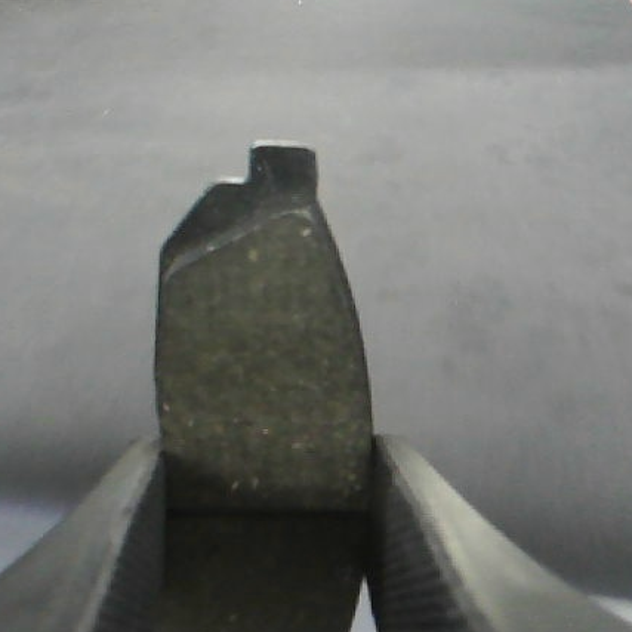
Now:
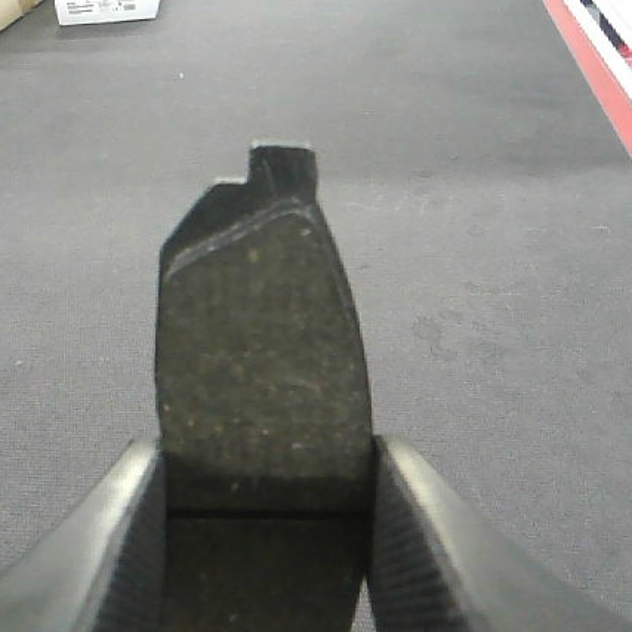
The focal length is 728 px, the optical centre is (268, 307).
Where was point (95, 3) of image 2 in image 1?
out of view
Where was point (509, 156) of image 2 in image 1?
[565, 54]
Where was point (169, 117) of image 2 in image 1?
[293, 28]
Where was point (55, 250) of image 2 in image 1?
[219, 106]
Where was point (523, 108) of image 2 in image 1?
[579, 25]
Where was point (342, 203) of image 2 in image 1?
[433, 81]
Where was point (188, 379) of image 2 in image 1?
moved
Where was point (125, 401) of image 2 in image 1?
hidden
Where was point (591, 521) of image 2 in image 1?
[599, 239]
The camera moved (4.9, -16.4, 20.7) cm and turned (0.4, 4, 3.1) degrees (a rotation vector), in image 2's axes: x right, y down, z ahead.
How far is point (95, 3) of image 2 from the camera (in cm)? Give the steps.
Same point in image 1: out of view, so can't triangulate
Depth by eye: about 100.1 cm
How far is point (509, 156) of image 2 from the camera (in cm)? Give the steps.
Same point in image 1: (565, 54)
Lens distortion: small
Without the rotation = (565, 54) rotated by (-0.4, -4, -3.1) degrees = (493, 52)
Parallax in y = 52 - 156 = -104 px
Pixels from centre = 52 - 307 = -255 px
Depth = (focal length * move down - pixels from centre * move ahead) / parallax = (728 * (-16.4) - (-255) * 20.7) / (-104) = (-11939.2 - (-5278.5)) / (-104) = -6660.7 / (-104) = 64.0 cm
